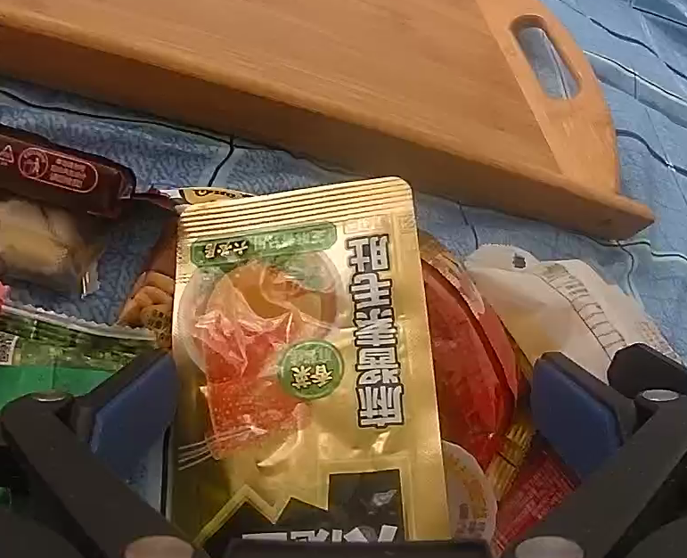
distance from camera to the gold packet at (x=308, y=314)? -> ~0.159m
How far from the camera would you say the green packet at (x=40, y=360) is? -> ~0.150m
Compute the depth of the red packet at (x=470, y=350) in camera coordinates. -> ~0.187m
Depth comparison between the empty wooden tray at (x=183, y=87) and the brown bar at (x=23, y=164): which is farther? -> The empty wooden tray
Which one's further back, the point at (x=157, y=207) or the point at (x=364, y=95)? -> The point at (x=364, y=95)
